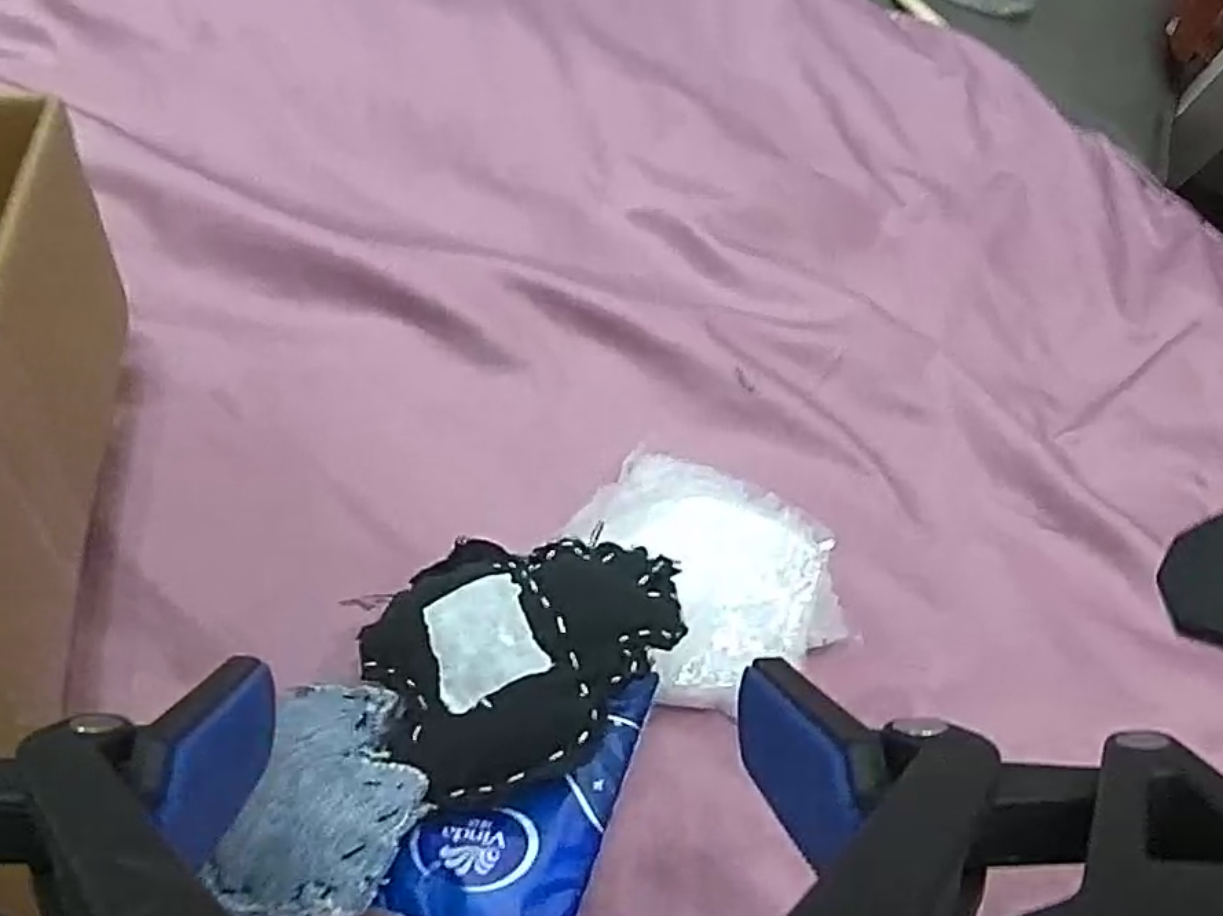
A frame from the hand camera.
Q: Suppose you stand behind the camera facing the same way. Which shoulder, left or right, is the grey plush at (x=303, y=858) closer to? Format: JSON
A: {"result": "left"}
Q: Pushing the blue tissue pack in a straight line until it touches the grey plush: which way does the blue tissue pack travel in the camera's view, left or right? Format: JSON
A: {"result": "left"}
